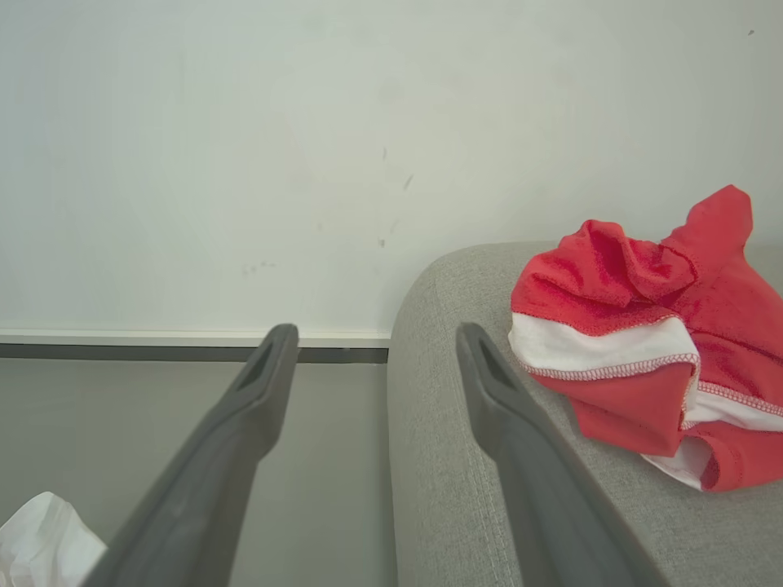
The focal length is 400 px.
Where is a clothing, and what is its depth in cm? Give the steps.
Location: (655, 333)
Opposite edges: (602, 222), (747, 486)
Span in the image = sqrt((747 - 602)^2 + (486 - 222)^2) = 301 px
Physical span ≈ 17.1 cm
Depth = focal length * physical span / span in the image = 400 * 17.1 / 301 = 22.7 cm
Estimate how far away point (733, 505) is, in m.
0.208
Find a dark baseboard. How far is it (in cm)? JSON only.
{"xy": [82, 353], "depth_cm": 71.2}
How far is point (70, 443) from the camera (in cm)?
61.3
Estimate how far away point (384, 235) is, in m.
0.581
